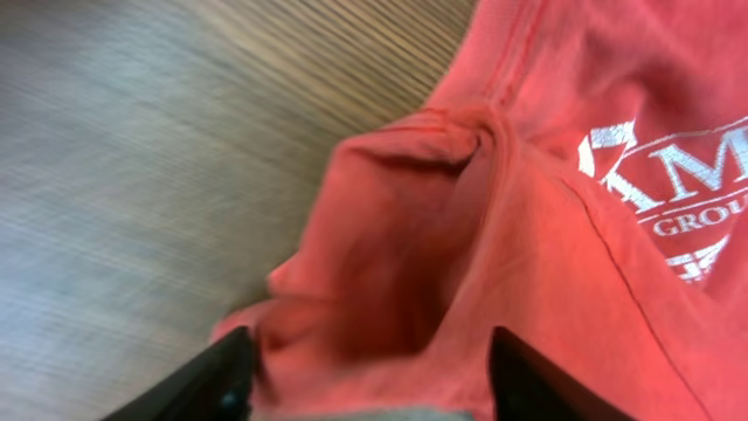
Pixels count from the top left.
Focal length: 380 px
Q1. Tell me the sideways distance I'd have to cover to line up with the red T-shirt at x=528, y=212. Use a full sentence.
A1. Measured sideways from the fingers, the position of the red T-shirt at x=528, y=212 is 5.5 centimeters right.

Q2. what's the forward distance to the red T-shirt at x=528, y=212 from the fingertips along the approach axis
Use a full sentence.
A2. Counting only the direction the gripper points, the red T-shirt at x=528, y=212 is ahead of the jaw tips by 4.8 centimeters.

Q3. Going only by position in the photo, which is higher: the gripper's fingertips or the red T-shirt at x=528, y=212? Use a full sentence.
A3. The red T-shirt at x=528, y=212 is higher in the photo.

